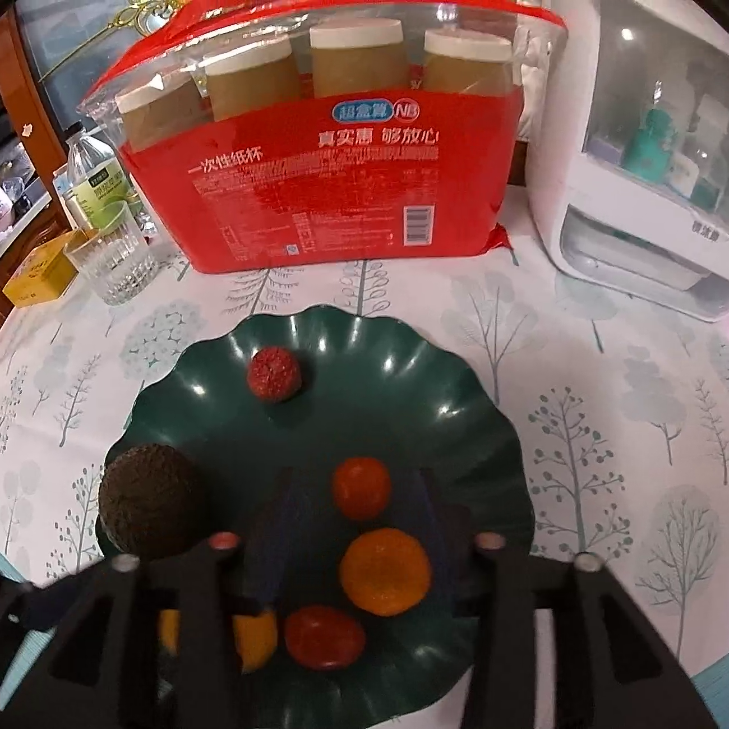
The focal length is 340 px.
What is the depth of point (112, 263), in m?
0.270
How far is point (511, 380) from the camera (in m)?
0.203
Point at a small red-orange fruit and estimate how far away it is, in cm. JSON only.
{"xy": [361, 487], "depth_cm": 14.9}
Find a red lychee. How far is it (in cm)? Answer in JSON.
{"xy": [276, 374], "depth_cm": 19.0}
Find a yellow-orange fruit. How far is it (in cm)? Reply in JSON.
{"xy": [256, 640], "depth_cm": 11.0}
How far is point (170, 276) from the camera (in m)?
0.301
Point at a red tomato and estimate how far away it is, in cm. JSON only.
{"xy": [324, 637], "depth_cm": 11.8}
